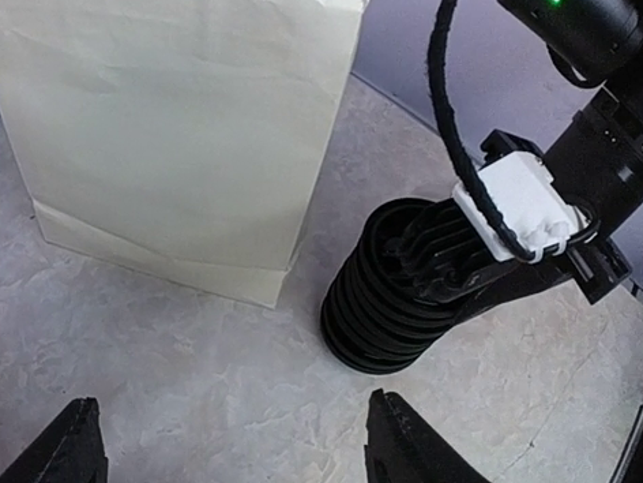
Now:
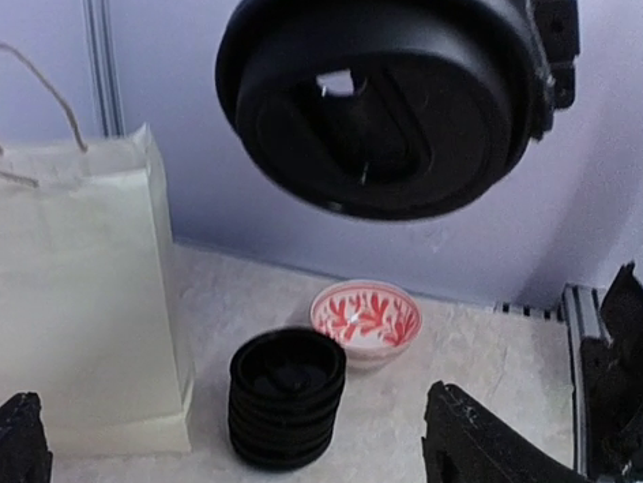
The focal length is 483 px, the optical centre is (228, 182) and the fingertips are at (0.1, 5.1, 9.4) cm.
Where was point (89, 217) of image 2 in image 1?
[266, 31]
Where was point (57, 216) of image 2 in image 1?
[223, 17]
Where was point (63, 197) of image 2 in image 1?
out of view
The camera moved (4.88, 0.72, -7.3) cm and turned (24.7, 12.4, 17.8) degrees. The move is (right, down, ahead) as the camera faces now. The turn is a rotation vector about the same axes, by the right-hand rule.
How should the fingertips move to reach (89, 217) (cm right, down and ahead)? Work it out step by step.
Same point in image 1: (266, 31)
Lens distortion: too large to triangulate
Depth by eye ≈ 28.4 cm
Right of the camera ≈ -8.5 cm
Down from the camera ≈ 2.2 cm
From the fingertips = (right, down, depth) − fingertips = (-8.5, 2.2, 28.4) − (0.1, 5.1, 9.4) = (-8.6, -2.9, 19.0) cm
Is that point where the fingertips would close? no
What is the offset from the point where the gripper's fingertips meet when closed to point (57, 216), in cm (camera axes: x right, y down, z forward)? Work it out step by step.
Same point in image 1: (223, 17)
Lens distortion: too large to triangulate
Depth by eye ≈ 28.2 cm
Right of the camera ≈ -10.4 cm
Down from the camera ≈ 2.1 cm
From the fingertips = (right, down, depth) − fingertips = (-10.4, 2.1, 28.2) − (0.1, 5.1, 9.4) = (-10.5, -3.0, 18.8) cm
Is that point where the fingertips would close? no
